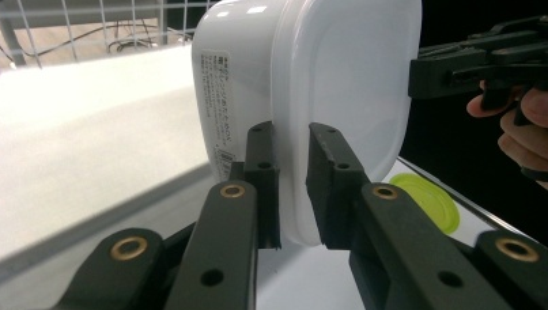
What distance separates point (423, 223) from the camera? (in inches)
2.6 inches.
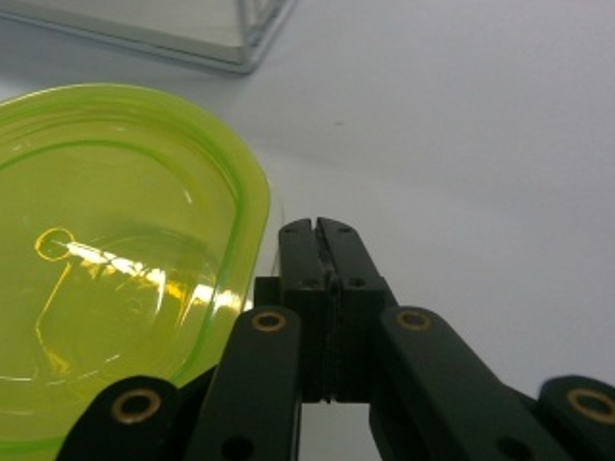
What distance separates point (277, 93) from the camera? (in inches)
8.1 inches.
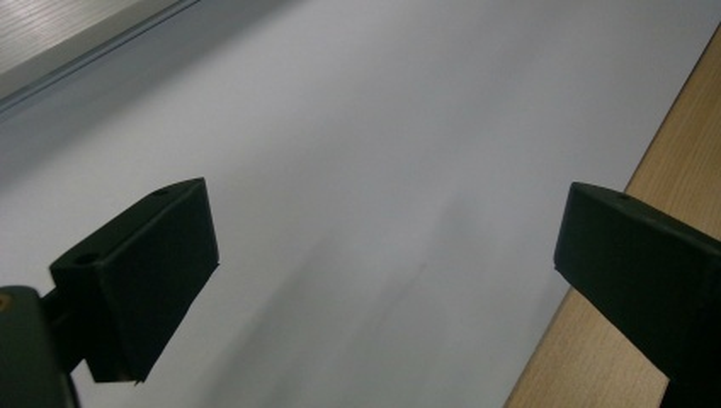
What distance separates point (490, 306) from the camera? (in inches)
5.0 inches.
